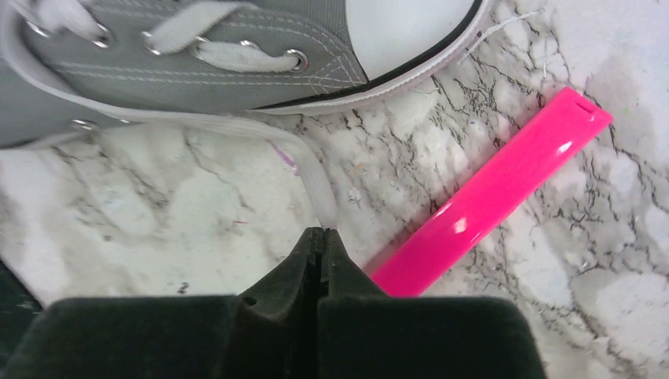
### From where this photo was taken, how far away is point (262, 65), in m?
That's 0.124 metres.

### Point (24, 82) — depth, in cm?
It's 11.7 centimetres away.

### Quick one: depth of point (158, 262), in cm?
20.6 centimetres from the camera.

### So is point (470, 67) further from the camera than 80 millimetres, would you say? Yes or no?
Yes.

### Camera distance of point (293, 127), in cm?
17.7 centimetres, roughly.

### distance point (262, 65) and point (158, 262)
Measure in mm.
It's about 145 millimetres.

